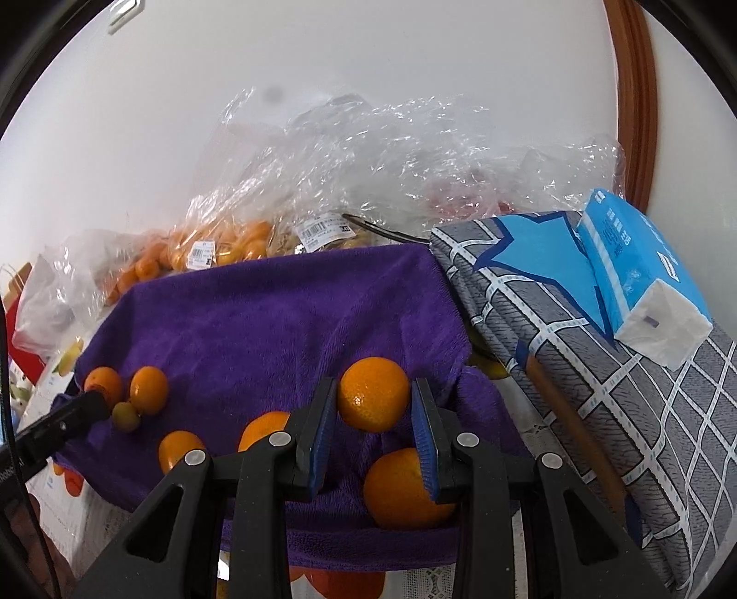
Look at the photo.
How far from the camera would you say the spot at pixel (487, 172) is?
28.8 centimeters.
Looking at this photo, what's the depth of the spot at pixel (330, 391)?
10.7 centimeters.
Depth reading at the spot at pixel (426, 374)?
14.7 centimeters.
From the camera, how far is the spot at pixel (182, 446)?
11.0 centimeters.
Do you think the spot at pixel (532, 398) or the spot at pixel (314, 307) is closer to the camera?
The spot at pixel (532, 398).
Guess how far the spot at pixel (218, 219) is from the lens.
31.0 centimeters.
